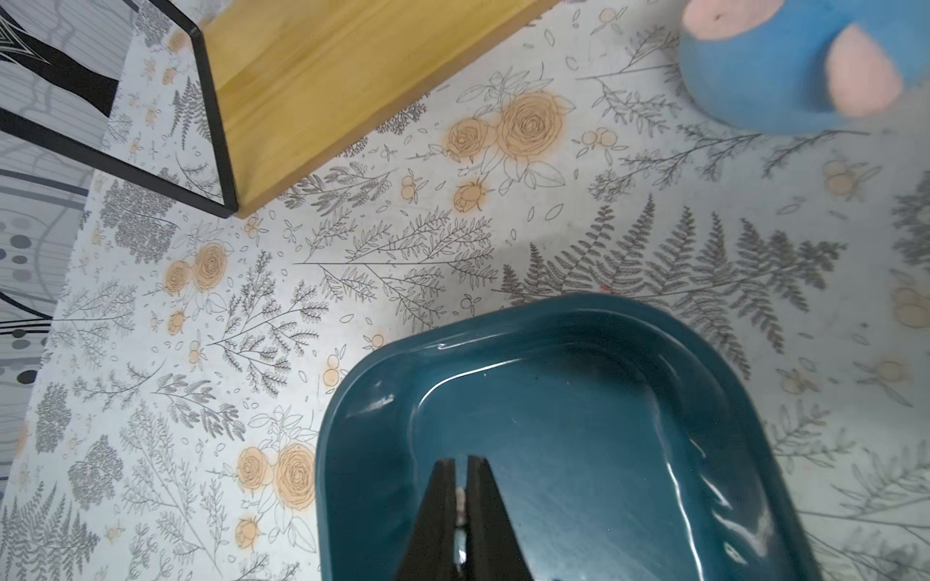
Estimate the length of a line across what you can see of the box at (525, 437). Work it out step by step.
Real size: about 16.1 cm
Opposite edges: (319, 437), (765, 437)
Size in pixels = 765 - 319 = 446 px
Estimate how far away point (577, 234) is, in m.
0.188
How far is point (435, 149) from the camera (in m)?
0.228
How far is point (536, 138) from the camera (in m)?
0.205
